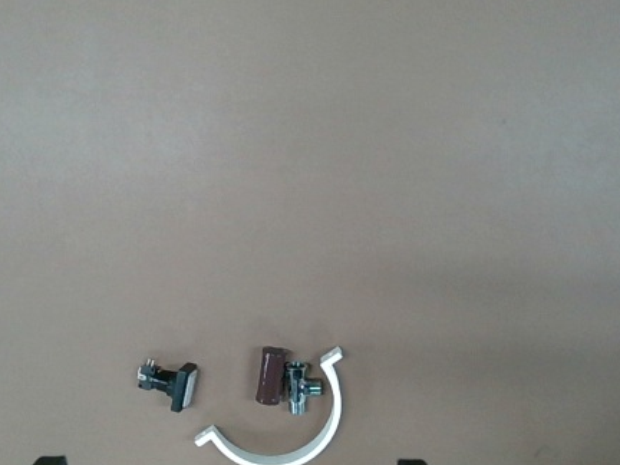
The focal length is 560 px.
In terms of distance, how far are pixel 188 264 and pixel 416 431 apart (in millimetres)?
330

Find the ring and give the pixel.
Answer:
(280, 462)

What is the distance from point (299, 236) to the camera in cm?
62.3

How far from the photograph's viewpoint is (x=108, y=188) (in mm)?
608

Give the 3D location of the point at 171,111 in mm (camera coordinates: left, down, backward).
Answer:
(150, -130, -605)

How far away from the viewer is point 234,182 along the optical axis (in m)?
0.614

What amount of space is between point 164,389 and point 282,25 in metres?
0.419

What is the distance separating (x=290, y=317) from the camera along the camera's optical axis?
630 millimetres

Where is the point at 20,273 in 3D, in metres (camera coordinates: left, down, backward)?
(0.331, 0.046, -0.610)

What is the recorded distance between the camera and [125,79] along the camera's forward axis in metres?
0.599

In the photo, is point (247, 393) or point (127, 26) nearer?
point (127, 26)

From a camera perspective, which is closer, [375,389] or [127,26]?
[127,26]

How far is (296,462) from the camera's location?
62.4 centimetres

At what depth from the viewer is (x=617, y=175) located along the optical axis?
0.635 meters

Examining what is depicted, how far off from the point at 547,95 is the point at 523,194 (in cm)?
10.6

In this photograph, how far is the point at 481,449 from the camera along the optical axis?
0.654 m

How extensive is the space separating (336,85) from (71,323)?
40.0cm
